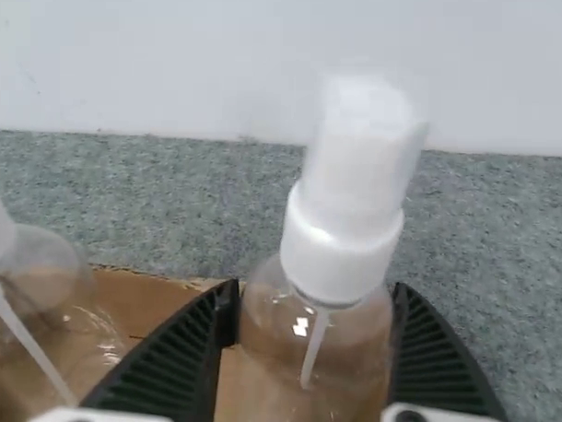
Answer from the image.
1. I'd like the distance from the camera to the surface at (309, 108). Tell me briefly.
Roughly 26.0 cm from the viewpoint.
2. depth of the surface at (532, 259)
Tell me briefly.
Maybe 23.6 cm.
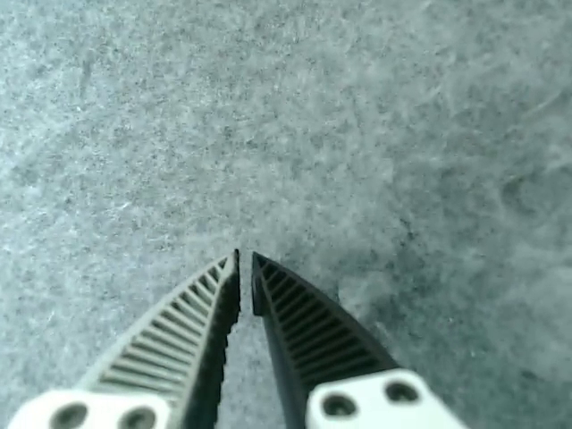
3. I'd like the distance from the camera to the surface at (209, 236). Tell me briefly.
Roughly 14.4 cm from the viewpoint.
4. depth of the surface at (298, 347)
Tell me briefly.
Maybe 9.1 cm.
